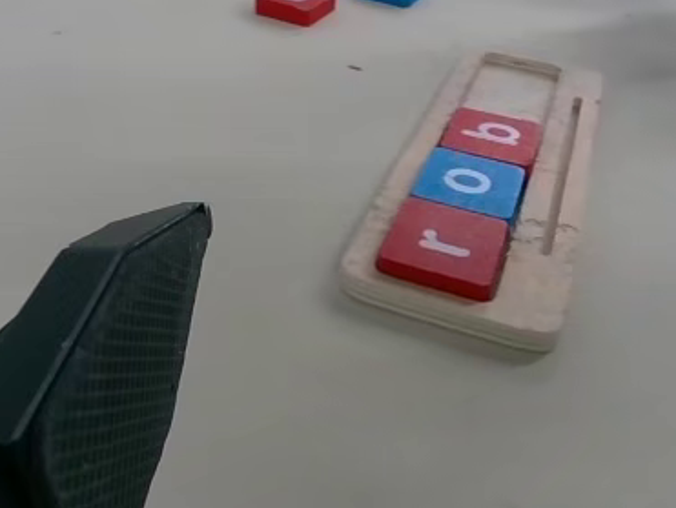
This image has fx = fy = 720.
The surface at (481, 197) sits 22 cm from the camera.
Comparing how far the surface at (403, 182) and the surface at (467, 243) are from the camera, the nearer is the surface at (467, 243).
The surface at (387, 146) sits 27 cm from the camera.
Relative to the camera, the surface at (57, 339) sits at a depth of 7 cm.
